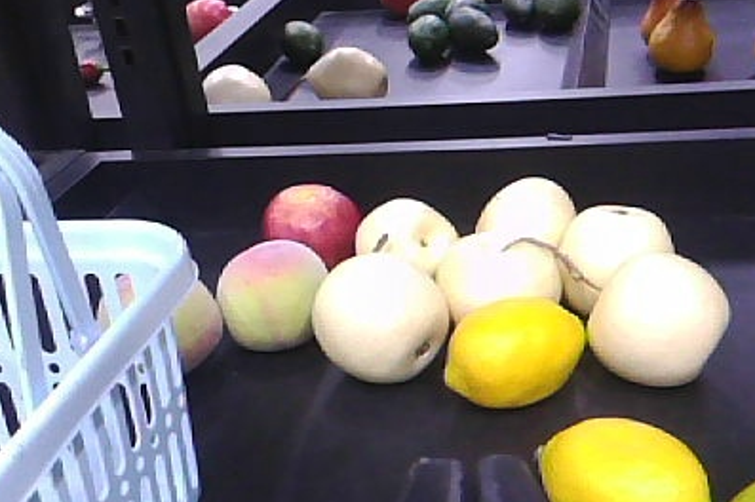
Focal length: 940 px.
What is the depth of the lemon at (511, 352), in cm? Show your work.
True size ≈ 8.1 cm
Edge pixels: (447, 352), (580, 352)
Size in the image = 580 - 447 = 133 px
Depth = focal length × true size / size in the image = 940 × 8.1 / 133 = 57.2 cm
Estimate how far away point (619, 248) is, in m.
0.626
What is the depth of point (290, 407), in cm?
59.8
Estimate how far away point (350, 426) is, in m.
0.576
